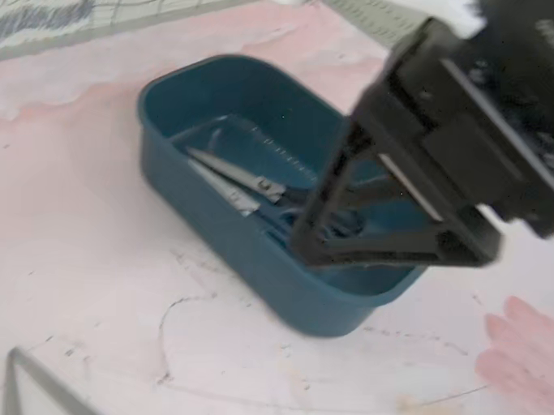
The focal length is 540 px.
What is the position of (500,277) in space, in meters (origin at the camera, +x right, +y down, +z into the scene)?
(0.185, 0.056, 0.517)

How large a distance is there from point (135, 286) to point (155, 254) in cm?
3.3

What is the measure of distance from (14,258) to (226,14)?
432 millimetres

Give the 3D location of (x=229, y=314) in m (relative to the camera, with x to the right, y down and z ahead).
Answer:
(-0.038, 0.072, 0.397)

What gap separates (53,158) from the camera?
0.435 metres

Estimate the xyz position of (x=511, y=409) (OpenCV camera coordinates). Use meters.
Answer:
(0.158, 0.133, 0.426)

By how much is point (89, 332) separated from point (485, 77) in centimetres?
27.6

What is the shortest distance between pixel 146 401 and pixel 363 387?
5.96 inches

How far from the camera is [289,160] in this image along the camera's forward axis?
1.711 ft

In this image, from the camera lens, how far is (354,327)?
402mm

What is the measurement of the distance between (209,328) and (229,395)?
0.046 meters

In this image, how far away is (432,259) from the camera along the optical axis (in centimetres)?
20.8

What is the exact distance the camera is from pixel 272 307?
411 mm

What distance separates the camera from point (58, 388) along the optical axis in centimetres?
31.7

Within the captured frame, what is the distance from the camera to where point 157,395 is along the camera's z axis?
33.8 centimetres

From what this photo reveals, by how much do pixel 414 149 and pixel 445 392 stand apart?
0.279 meters

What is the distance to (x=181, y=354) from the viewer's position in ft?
1.186

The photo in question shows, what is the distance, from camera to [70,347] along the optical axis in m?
0.337
